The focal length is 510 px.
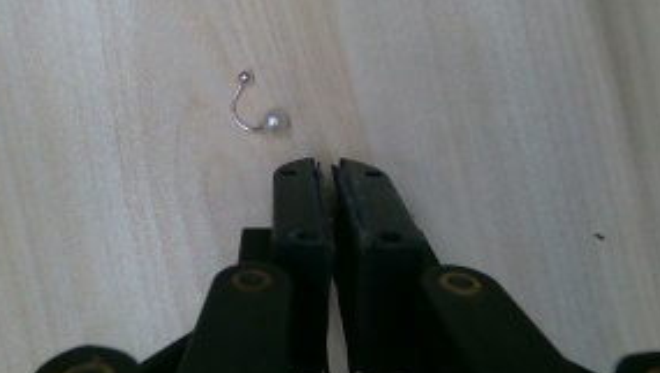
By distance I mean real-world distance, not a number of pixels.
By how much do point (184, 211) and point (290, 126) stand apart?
0.032 metres

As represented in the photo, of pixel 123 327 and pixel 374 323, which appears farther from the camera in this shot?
pixel 123 327

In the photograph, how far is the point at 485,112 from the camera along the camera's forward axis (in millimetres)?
116

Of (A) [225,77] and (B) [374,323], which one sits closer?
(B) [374,323]

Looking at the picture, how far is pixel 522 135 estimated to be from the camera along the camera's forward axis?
0.385 feet

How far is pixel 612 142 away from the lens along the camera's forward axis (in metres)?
0.119

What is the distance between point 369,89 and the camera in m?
0.114

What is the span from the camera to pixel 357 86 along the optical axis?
11.4cm

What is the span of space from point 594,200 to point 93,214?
0.114 meters

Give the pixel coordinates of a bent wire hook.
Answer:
(274, 123)

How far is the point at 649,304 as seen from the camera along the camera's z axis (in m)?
0.123

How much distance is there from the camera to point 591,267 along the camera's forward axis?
12.1 cm

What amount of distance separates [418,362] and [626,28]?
0.091m

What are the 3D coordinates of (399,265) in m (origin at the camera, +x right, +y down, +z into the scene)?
(0.010, 0.011, 0.073)

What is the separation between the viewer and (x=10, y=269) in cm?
11.3

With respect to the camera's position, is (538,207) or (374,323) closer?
(374,323)

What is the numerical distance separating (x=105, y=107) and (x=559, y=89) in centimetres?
10.3

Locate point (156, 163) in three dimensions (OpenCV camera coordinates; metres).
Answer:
(-0.040, -0.005, 0.113)
